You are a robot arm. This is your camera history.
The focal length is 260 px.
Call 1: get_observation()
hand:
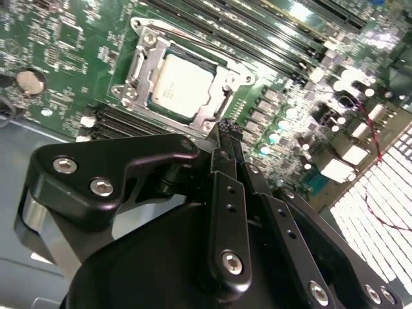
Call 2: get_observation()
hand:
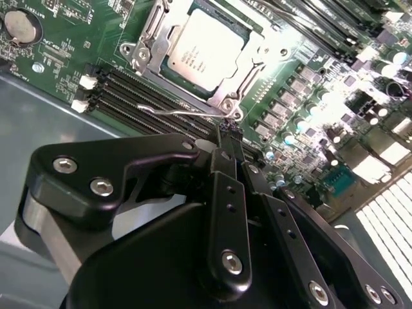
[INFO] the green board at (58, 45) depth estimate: 17.9 cm.
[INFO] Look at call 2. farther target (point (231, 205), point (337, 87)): Point (337, 87).
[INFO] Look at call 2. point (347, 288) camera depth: 8.1 cm.
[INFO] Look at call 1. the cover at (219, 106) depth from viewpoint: 21.6 cm.
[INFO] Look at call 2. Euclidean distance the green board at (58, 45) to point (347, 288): 21.6 cm.
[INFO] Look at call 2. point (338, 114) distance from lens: 19.7 cm.
